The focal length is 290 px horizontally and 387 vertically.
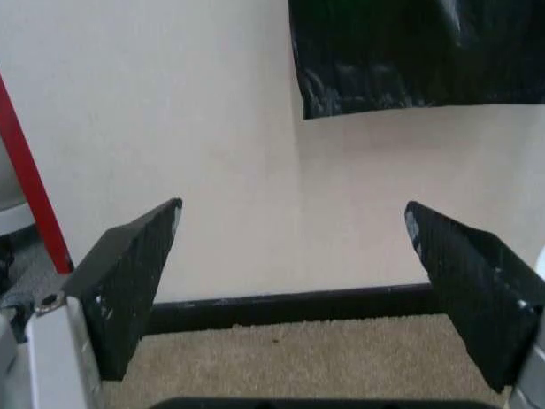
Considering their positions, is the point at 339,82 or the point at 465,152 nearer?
the point at 339,82

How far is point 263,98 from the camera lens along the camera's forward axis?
382 mm

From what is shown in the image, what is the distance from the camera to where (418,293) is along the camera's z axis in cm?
51.6

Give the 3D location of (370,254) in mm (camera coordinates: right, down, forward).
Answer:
(167, 64, 485)

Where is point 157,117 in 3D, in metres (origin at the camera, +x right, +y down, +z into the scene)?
(-0.157, -0.089, 0.388)

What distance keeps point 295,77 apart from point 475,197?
12.61 inches

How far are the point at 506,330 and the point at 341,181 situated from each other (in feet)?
1.189

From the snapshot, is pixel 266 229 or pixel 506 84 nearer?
pixel 506 84

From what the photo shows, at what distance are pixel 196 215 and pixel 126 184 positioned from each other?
0.359 ft

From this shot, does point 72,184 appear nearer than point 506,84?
No

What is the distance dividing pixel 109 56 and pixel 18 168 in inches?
13.59

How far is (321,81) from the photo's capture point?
319 millimetres

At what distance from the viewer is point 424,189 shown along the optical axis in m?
0.440

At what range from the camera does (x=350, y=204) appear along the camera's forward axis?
447mm

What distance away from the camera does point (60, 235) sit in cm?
60.5

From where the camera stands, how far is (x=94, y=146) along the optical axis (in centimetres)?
40.0

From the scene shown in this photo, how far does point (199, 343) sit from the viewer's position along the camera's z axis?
0.511 m

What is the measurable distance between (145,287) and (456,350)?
21.92 inches

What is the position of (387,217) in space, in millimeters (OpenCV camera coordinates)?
(186, 16, 458)

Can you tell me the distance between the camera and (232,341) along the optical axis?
51.2 cm

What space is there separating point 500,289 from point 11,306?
70.3 cm
